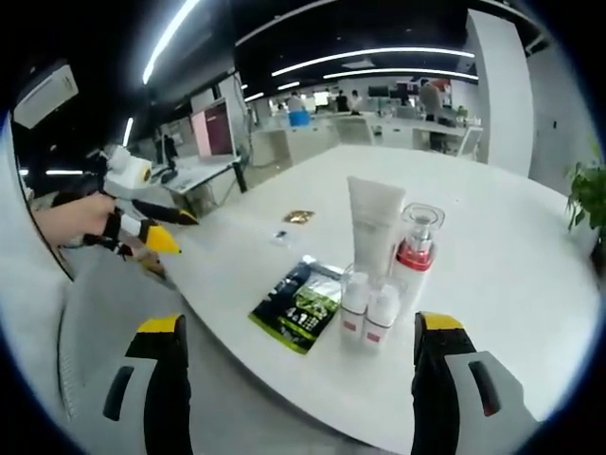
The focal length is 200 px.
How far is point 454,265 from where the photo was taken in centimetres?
27.9

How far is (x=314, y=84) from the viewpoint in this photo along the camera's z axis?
409.3cm

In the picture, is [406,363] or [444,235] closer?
[406,363]

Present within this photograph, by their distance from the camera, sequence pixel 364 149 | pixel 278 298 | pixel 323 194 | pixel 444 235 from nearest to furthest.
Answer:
pixel 278 298, pixel 444 235, pixel 323 194, pixel 364 149

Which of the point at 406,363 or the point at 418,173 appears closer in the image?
the point at 406,363

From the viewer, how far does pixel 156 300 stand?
337 millimetres

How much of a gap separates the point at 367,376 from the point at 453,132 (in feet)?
8.74

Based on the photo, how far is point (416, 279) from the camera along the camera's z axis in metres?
0.16

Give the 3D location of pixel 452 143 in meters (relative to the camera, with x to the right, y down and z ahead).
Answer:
(2.438, -1.357, 2.303)

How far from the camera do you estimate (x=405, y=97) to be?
3.46 m

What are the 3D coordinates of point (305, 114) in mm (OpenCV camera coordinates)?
(95, -1836, 2857)

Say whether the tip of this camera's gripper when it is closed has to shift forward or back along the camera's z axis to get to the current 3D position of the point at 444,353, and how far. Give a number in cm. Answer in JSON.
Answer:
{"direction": "back", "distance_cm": 7.3}

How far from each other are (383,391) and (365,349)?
0.215ft

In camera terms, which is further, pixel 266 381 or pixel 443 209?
pixel 443 209

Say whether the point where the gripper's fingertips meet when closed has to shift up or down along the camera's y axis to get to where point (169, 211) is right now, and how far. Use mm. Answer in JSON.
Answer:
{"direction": "up", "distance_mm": 83}

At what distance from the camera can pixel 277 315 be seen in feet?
0.92

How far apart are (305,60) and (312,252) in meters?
5.02

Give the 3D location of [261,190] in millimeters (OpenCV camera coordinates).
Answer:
(-143, -146, 744)

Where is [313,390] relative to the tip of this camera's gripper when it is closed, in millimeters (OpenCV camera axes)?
(6, 134, 51)

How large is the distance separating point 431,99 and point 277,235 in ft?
13.07

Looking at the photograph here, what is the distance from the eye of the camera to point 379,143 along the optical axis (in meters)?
2.18

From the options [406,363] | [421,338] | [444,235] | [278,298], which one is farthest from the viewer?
[444,235]

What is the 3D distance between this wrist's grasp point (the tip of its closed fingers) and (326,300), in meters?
0.17

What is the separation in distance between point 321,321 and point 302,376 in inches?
3.33

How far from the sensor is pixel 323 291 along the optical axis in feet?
1.00

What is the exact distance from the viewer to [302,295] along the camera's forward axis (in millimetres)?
306

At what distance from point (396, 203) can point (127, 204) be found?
34.1 centimetres
